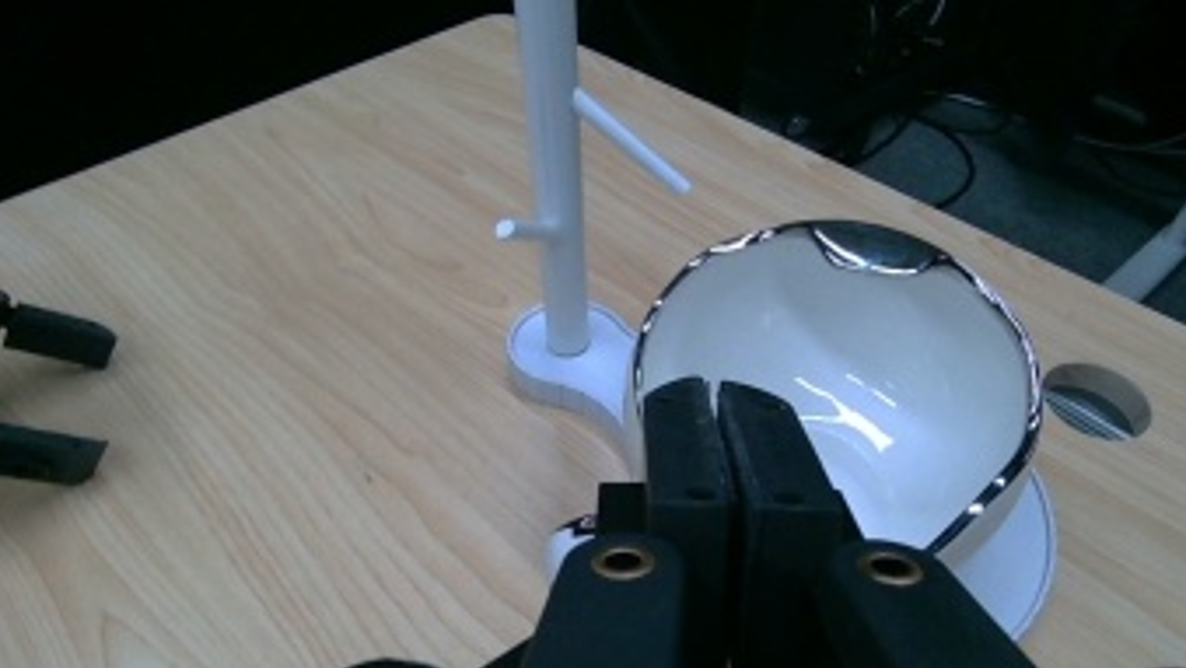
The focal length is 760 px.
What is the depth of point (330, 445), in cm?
34.1
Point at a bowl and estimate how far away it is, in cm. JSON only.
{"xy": [827, 313], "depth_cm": 29.8}
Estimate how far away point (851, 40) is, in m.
1.516
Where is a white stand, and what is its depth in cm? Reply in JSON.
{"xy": [572, 344], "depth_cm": 35.7}
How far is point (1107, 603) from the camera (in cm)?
29.5
